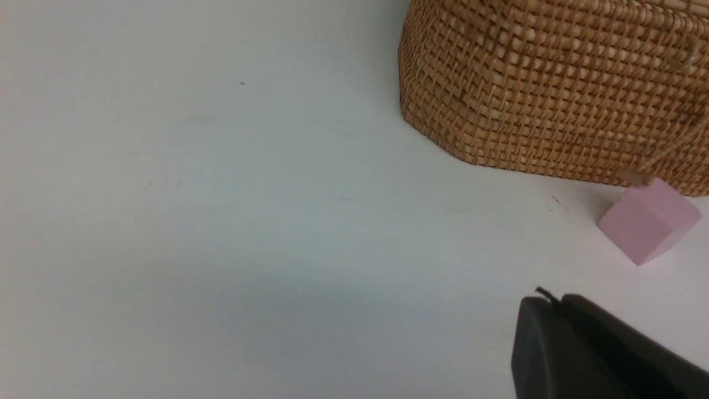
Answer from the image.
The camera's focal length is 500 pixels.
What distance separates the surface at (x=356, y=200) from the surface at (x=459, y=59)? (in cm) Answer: 10.6
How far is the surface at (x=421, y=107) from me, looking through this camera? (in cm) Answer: 33.5
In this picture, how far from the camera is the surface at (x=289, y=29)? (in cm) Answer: 41.3
